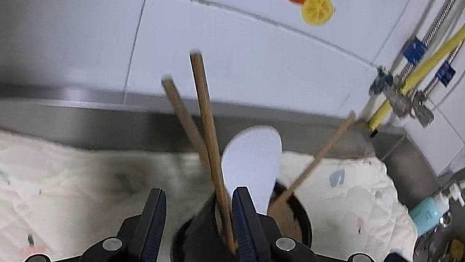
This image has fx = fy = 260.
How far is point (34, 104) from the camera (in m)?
0.21
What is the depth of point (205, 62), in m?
0.26
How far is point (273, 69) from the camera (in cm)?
29.0
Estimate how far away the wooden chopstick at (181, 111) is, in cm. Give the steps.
Actual span ≈ 6.9 cm
Endpoints: (163, 77), (210, 166)
Span in the image = sqrt((210 - 163)^2 + (166 - 77)^2) = 101 px
Depth = focal length * actual span / span in the image = 260 * 6.9 / 101 = 17.8 cm
